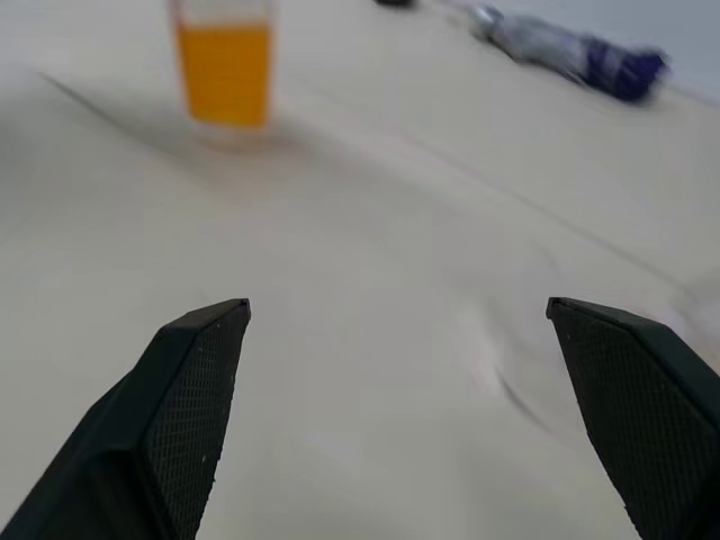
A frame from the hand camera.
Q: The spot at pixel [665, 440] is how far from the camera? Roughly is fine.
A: 7 cm.
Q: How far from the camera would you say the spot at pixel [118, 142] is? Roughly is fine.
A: 32 cm.
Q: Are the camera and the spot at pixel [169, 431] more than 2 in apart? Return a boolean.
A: True
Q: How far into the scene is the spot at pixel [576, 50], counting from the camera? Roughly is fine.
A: 50 cm.
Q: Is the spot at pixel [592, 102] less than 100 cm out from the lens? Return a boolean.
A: True
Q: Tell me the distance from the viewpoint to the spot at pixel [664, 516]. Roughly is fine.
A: 7 cm.
